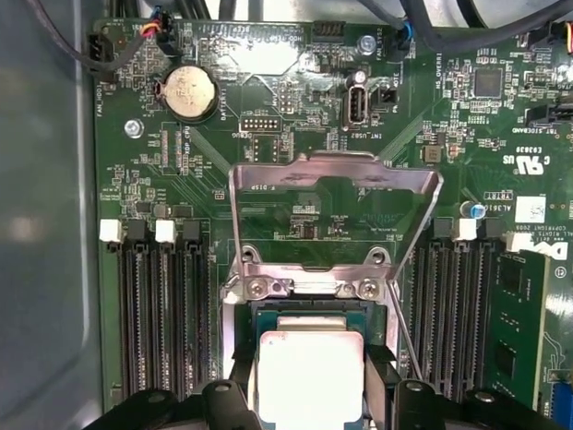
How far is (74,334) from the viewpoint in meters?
0.143

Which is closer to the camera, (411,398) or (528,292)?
(411,398)

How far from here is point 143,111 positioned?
151 mm

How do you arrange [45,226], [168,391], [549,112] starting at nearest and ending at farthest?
[168,391]
[45,226]
[549,112]

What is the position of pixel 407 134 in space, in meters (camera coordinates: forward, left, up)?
(0.155, -0.051, 0.034)

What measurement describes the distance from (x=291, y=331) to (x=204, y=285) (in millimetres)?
42

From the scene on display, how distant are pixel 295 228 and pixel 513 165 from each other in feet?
0.323

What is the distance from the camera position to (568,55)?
0.153m

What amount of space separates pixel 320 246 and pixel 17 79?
121mm

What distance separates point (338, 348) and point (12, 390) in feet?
0.362

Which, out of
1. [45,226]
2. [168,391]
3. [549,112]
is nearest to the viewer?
[168,391]

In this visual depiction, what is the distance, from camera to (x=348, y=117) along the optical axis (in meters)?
0.142

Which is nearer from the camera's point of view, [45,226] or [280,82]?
[45,226]

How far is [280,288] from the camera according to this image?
0.156 metres

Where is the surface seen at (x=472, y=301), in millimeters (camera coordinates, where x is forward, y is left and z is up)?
(157, -81, -38)

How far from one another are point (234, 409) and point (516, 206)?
142mm

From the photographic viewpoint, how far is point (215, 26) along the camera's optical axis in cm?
14.9

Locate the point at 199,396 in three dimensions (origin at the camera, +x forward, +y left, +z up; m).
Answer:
(0.102, 0.025, -0.051)

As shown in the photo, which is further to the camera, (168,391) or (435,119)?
(435,119)

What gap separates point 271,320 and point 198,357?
0.125 ft

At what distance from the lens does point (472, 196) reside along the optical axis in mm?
158

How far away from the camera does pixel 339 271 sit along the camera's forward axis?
0.501 ft

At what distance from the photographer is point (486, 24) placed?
6.48 inches
